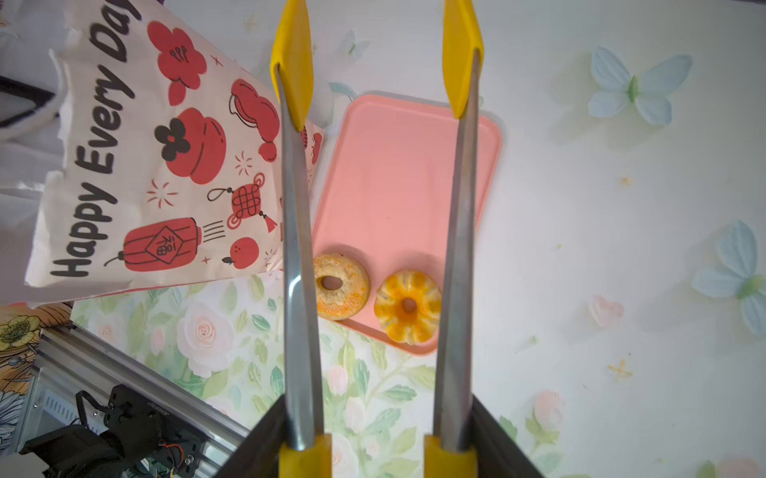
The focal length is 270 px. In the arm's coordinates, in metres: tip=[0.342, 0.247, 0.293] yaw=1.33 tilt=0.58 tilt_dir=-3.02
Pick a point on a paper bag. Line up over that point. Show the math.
Paper bag: pixel (160, 206)
Spot straight below the gripper: (421, 310)
Offset right in the image ≈ -0.189 m
Offset up in the image ≈ 0.090 m
Image right, in the arm's axes = (cos(yaw), sin(yaw)) = (cos(1.33), sin(1.33)) = (0.238, 0.971)
Image up, in the arm's axes = (-sin(yaw), cos(yaw)) = (-0.971, 0.238)
Move = offset right × image right + offset up × image up = -0.189 × (0.238, 0.971) + 0.090 × (-0.971, 0.238) = (-0.132, -0.162) m
Goal = tip + move = (0.342, 0.247) + (-0.132, -0.162) = (0.210, 0.085) m
Length of the move = √((-0.132)² + (-0.162)²) = 0.209 m
Lined up before moving (within 0.02 m)? 0.209 ≥ 0.02, so no
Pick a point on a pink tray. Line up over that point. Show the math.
Pink tray: pixel (384, 206)
Spot straight below the gripper: (421, 310)
Offset right in the image ≈ -0.053 m
Offset up in the image ≈ 0.126 m
Image right, in the arm's axes = (cos(yaw), sin(yaw)) = (cos(1.33), sin(1.33)) = (0.238, 0.971)
Image up, in the arm's axes = (-sin(yaw), cos(yaw)) = (-0.971, 0.238)
Move = offset right × image right + offset up × image up = -0.053 × (0.238, 0.971) + 0.126 × (-0.971, 0.238) = (-0.135, -0.021) m
Goal = tip + move = (0.342, 0.247) + (-0.135, -0.021) = (0.207, 0.226) m
Length of the move = √((-0.135)² + (-0.021)²) = 0.137 m
Lined up before moving (within 0.02 m)? 0.137 ≥ 0.02, so no
